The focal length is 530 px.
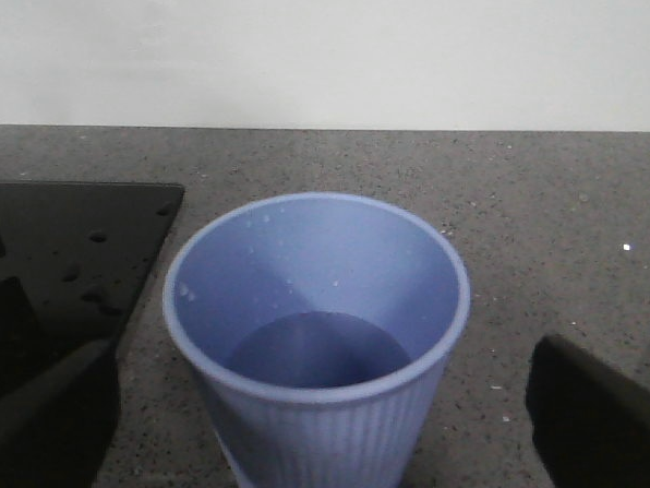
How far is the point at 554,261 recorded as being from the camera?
32.8 cm

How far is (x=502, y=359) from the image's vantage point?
0.266 meters

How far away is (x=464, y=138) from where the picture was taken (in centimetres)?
46.2

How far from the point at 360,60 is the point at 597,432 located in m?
0.391

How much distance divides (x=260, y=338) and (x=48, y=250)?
0.656 ft

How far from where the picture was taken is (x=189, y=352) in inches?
5.09

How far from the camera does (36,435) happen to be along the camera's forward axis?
0.085 metres

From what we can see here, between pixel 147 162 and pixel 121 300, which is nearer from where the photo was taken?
pixel 121 300

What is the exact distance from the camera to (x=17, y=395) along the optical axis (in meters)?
0.090

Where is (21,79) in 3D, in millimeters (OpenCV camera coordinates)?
(-250, -136, 445)

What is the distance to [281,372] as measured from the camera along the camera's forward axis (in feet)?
0.605

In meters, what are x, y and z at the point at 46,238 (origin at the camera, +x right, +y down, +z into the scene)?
(-0.173, -0.004, 0.336)

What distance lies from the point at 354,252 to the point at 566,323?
0.156 meters

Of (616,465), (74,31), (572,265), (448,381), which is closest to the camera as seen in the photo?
(616,465)

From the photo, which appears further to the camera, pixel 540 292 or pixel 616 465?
pixel 540 292

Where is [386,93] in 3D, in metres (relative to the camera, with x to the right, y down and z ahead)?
(0.053, -0.129, 0.455)

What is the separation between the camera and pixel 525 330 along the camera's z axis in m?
0.282

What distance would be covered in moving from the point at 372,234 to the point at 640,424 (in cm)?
11.4

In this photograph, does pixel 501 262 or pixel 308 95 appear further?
pixel 308 95

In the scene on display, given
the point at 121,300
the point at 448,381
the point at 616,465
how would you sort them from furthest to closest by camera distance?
the point at 121,300 > the point at 448,381 > the point at 616,465

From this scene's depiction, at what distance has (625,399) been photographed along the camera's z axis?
0.087 m

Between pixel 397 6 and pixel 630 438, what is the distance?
393mm

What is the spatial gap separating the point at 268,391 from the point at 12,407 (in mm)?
52
